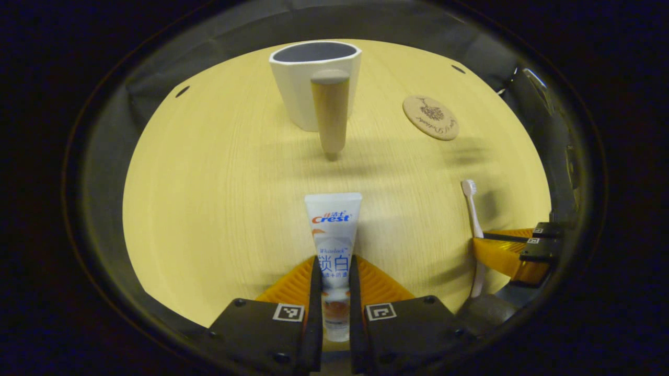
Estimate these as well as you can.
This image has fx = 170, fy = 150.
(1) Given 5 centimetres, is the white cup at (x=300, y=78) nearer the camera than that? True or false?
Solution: false
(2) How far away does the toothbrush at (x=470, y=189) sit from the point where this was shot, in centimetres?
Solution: I'd estimate 14.7 centimetres.
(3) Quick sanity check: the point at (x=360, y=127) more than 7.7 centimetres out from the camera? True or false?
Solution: true
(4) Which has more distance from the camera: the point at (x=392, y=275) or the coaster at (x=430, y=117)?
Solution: The coaster at (x=430, y=117), I'd say.
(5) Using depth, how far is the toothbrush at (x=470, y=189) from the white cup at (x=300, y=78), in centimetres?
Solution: My estimate is 21.2 centimetres.
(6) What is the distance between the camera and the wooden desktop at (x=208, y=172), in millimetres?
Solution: Around 165 millimetres.
